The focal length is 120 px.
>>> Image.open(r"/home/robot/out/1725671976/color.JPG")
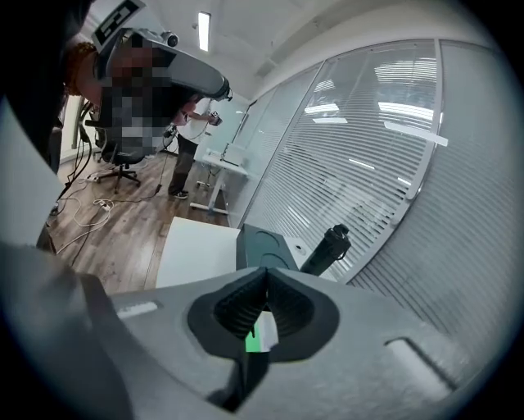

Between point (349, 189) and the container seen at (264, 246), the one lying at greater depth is point (349, 189).
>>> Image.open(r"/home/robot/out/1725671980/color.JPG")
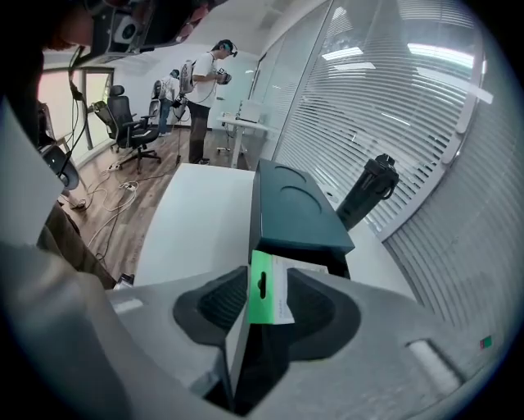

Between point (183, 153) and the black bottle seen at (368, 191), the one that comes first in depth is the black bottle seen at (368, 191).
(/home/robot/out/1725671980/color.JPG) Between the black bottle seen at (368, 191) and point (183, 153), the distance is two hundred fifty-nine centimetres.
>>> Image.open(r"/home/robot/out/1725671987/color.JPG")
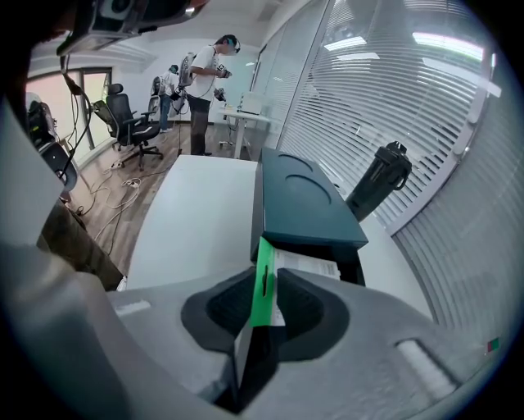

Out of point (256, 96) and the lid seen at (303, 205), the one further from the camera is point (256, 96).
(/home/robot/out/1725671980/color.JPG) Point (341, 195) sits fifty centimetres from the camera.
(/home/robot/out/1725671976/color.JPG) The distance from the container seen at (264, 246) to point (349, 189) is forty-nine centimetres.
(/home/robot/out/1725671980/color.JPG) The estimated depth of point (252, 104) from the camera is one hundred thirty-six centimetres.
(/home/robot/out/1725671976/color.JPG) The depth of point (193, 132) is one hundred twenty-seven centimetres.
